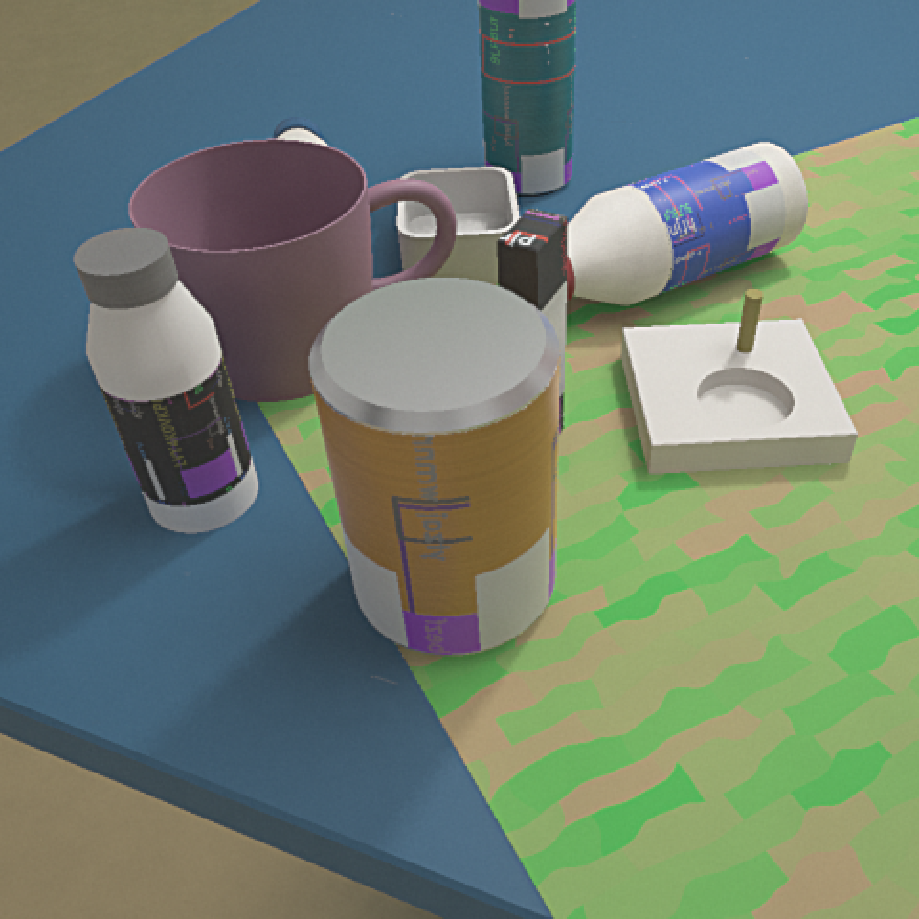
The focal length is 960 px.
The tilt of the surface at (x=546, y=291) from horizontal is 90°.
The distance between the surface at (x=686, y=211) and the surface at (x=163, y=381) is 256mm.
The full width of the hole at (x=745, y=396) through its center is 40mm.
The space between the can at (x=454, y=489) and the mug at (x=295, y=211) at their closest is 85mm.
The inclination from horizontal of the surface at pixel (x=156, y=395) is 89°.
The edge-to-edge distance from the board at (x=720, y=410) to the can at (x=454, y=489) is 58mm.
